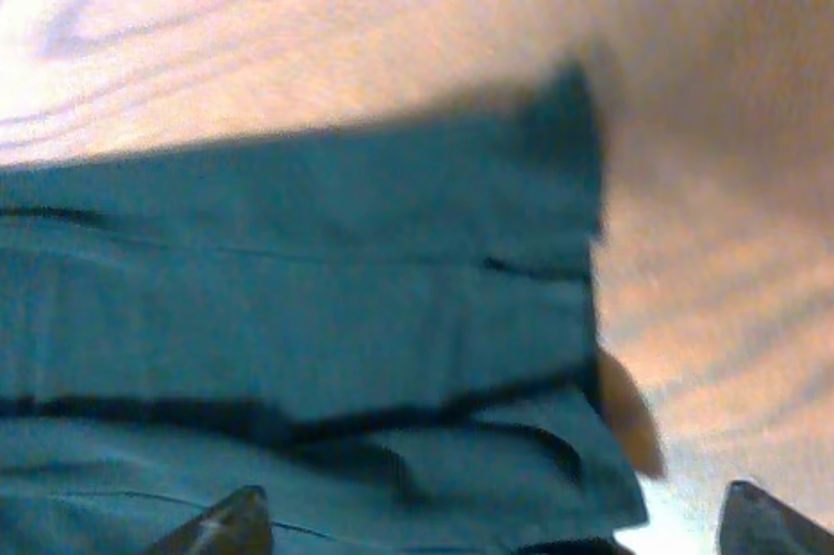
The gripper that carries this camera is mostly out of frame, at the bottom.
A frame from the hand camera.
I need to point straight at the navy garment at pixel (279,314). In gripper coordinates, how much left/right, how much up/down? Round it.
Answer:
9 cm left / 3 cm down.
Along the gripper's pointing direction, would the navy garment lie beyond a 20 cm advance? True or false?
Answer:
False.
